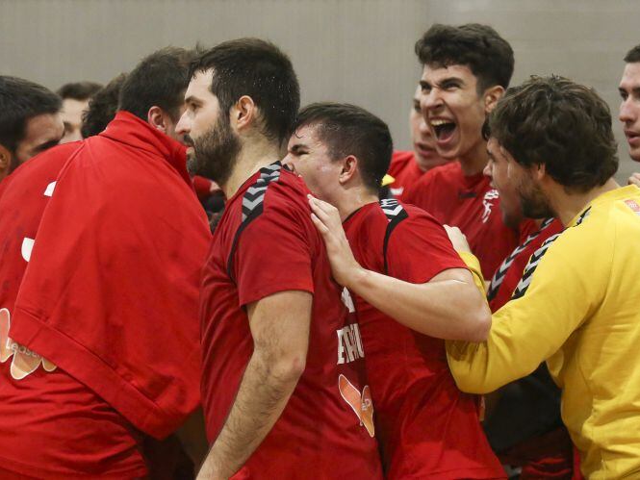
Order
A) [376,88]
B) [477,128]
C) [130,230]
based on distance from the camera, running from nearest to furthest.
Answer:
[130,230]
[477,128]
[376,88]

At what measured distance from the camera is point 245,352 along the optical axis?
17.2 ft

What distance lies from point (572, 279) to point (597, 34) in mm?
9149

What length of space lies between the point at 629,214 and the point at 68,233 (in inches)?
65.0

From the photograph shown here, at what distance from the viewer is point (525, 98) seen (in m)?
5.99

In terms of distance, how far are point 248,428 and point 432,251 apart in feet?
2.63

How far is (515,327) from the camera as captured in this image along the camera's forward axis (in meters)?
5.47

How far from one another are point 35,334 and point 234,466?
42.4 inches

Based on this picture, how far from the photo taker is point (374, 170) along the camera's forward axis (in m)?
6.25

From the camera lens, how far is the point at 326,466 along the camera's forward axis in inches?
204

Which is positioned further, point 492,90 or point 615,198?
point 492,90

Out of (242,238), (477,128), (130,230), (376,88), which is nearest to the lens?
(242,238)

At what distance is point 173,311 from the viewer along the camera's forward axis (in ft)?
20.0

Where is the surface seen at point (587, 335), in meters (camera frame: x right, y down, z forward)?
(0.75, 0.27, 5.67)

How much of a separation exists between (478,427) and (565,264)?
0.54 meters

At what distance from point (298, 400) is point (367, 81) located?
33.5 ft

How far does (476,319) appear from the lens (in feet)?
17.4

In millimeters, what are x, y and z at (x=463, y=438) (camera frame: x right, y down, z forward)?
(395, 547, 5577)

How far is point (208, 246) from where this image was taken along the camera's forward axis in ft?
20.4

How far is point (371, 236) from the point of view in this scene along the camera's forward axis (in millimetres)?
5768

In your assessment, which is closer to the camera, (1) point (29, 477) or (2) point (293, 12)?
(1) point (29, 477)

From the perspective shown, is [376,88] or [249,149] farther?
[376,88]

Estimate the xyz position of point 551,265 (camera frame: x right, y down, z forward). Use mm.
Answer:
(637, 71, 5554)
